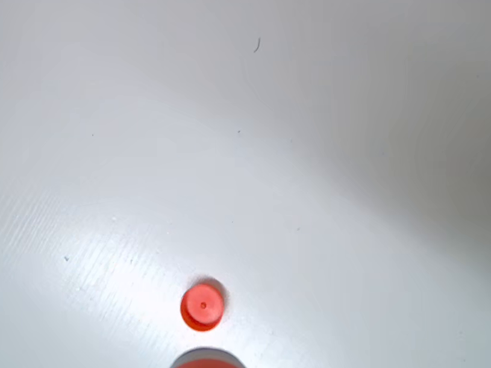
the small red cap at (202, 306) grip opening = 0.027 metres
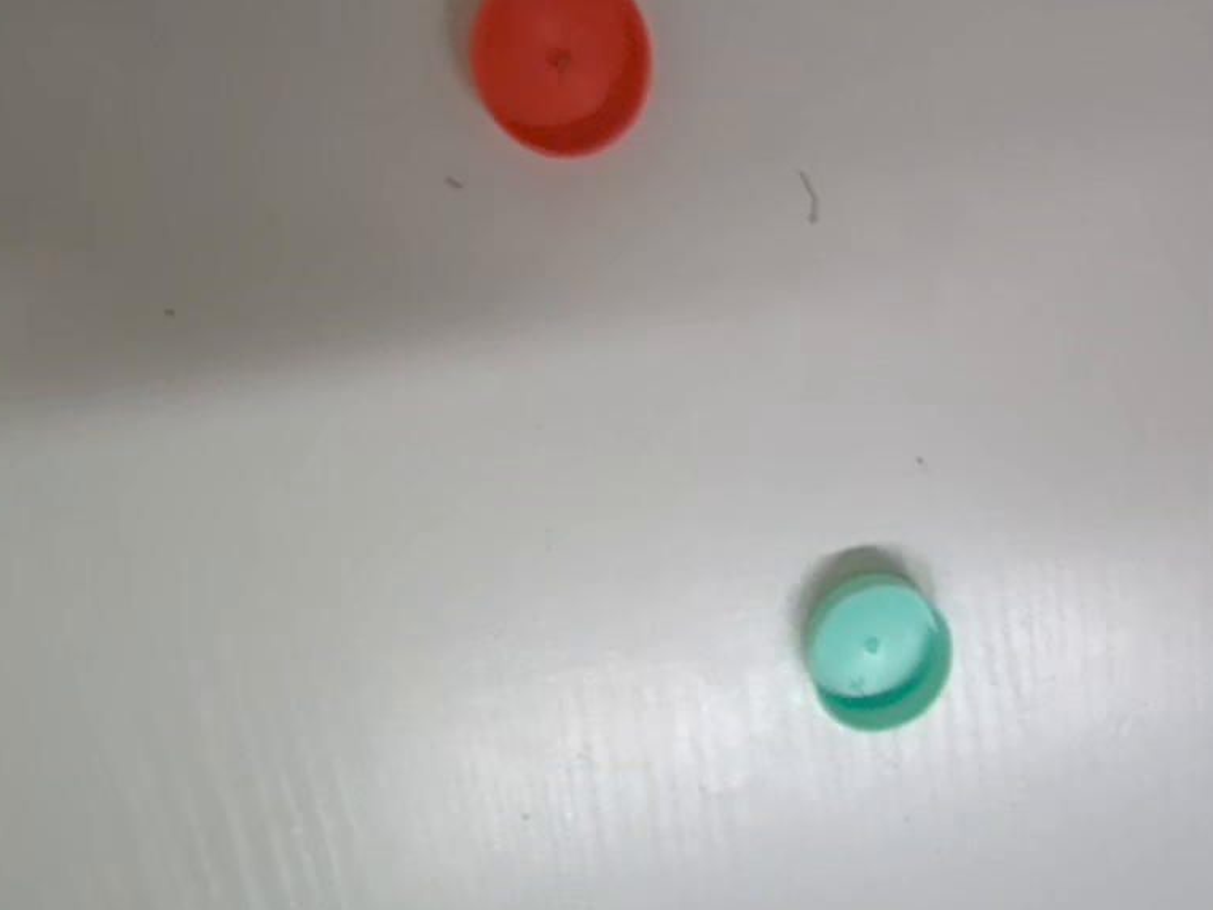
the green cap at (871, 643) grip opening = 0.026 metres
